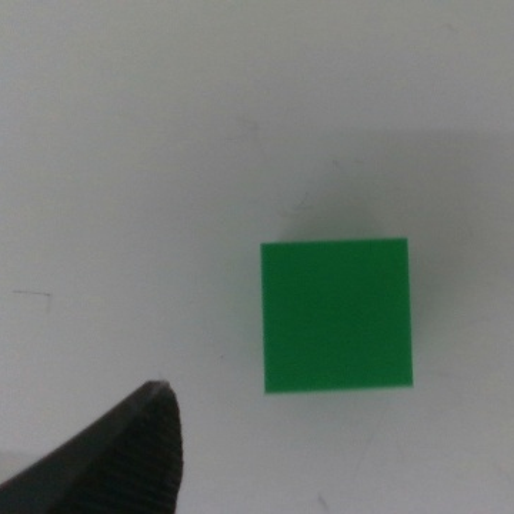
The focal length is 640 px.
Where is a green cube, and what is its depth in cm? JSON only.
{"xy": [334, 280], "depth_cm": 22.2}
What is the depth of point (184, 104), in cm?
27.1
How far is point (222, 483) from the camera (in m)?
0.27
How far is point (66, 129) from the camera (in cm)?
26.3
